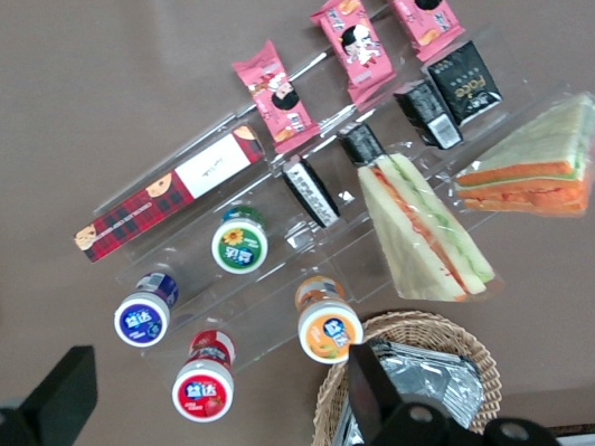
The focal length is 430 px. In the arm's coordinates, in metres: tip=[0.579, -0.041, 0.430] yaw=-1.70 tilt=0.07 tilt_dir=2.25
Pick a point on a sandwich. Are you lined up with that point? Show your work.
Sandwich: at (435, 262)
Spot straight below the gripper: (261, 185)
Error right in the picture ≈ 0.149 m
Error up in the picture ≈ -0.036 m
Picture right, in the arm's axes = (cos(yaw), sin(yaw)) = (cos(-1.70), sin(-1.70)) = (-0.129, -0.992)
Picture up, in the arm's axes = (-sin(yaw), cos(yaw)) = (0.992, -0.129)
Move = error right * picture right + error up * picture up = 0.149 * (-0.129, -0.992) + (-0.036) * (0.992, -0.129) = (-0.055, -0.143) m
New position = tip + move = (0.579, -0.041) + (-0.055, -0.143) = (0.524, -0.184) m
Distance to move = sqrt((-0.055)^2 + (-0.143)^2) = 0.153 m
Lined up (within 0.02 m)? 0.153 >= 0.02, so no
